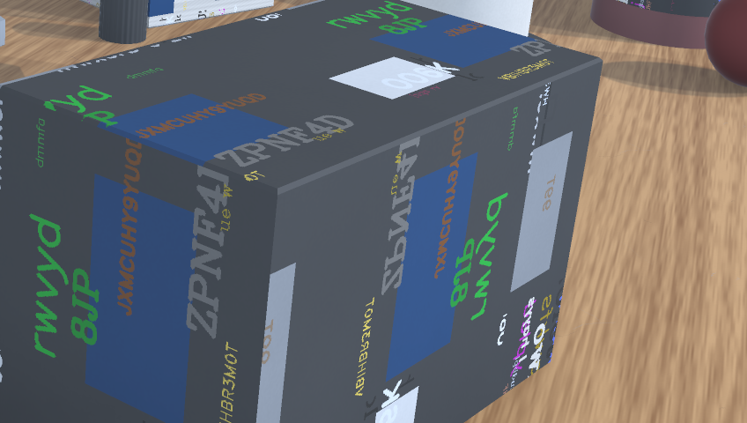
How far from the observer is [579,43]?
69.5cm

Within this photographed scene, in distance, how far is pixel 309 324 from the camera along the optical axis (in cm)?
30.0

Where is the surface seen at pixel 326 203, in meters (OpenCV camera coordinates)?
(-0.009, -0.002, 0.292)

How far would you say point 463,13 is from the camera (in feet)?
1.66

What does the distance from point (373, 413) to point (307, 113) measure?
66 millimetres

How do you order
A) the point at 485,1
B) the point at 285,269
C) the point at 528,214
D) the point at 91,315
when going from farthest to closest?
the point at 485,1, the point at 528,214, the point at 91,315, the point at 285,269

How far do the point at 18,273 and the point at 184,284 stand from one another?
46mm

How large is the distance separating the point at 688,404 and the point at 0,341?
0.567 feet

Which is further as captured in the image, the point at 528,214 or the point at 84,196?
the point at 528,214

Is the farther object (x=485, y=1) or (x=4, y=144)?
(x=485, y=1)

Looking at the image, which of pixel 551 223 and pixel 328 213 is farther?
pixel 551 223

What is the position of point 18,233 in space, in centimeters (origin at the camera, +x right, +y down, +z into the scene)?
(-7.2, 0.5, 31.9)

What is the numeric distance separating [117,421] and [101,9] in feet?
1.08

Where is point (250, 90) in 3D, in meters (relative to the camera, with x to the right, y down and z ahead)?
(-0.025, -0.025, 0.326)

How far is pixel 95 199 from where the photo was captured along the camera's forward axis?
0.30m

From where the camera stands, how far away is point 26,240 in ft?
1.04

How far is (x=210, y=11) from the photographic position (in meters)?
0.67

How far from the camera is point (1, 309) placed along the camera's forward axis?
0.33 m

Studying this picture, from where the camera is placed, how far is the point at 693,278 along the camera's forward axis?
18.56 inches

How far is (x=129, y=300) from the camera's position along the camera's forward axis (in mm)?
306

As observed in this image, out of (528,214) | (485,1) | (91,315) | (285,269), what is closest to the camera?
(285,269)

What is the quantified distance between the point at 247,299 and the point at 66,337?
0.169 feet
